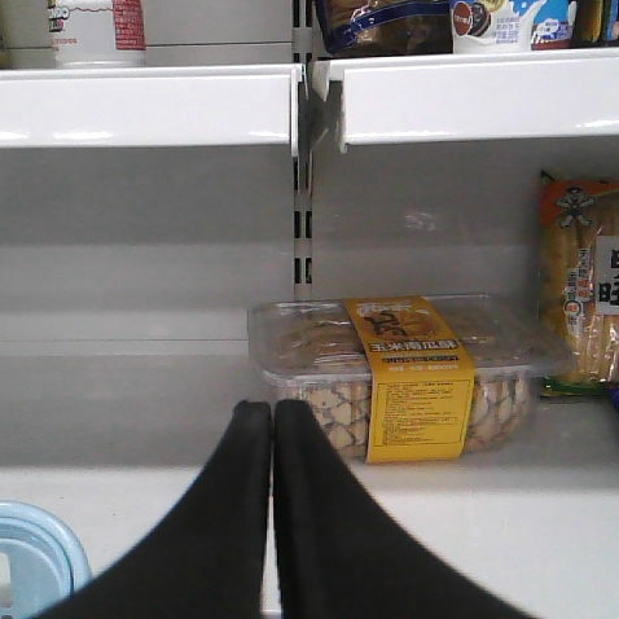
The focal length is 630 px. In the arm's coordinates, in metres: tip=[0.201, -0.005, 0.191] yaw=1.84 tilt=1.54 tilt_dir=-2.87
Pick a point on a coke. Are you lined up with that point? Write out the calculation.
Coke: at (97, 31)
Going straight down, the gripper lands: below the picture
Error right in the picture ≈ -0.088 m
Error up in the picture ≈ 0.272 m
Picture right, in the arm's axes = (cos(yaw), sin(yaw)) = (cos(1.84), sin(1.84)) = (-0.266, 0.964)
Picture up, in the arm's axes = (-sin(yaw), cos(yaw)) = (-0.964, -0.266)
Move = error right × picture right + error up × picture up = -0.088 × (-0.266, 0.964) + 0.272 × (-0.964, -0.266) = (-0.239, -0.157) m
Goal = tip + move = (0.201, -0.005) + (-0.239, -0.157) = (-0.038, -0.162) m
Distance to move = √((-0.239)² + (-0.157)²) = 0.286 m
Lined up (within 0.02 m)? 0.286 ≥ 0.02, so no
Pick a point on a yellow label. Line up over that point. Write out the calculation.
Yellow label: at (412, 373)
Going straight down, the gripper lands: below the picture
Error right in the picture ≈ 0.098 m
Error up in the picture ≈ 0.292 m
Picture right, in the arm's axes = (cos(yaw), sin(yaw)) = (cos(1.84), sin(1.84)) = (-0.266, 0.964)
Picture up, in the arm's axes = (-sin(yaw), cos(yaw)) = (-0.964, -0.266)
Move = error right × picture right + error up × picture up = 0.098 × (-0.266, 0.964) + 0.292 × (-0.964, -0.266) = (-0.308, 0.017) m
Goal = tip + move = (0.201, -0.005) + (-0.308, 0.017) = (-0.107, 0.012) m
Distance to move = √((-0.308)² + 0.017²) = 0.308 m
Lined up before moving (within 0.02 m)? 0.308 ≥ 0.02, so no
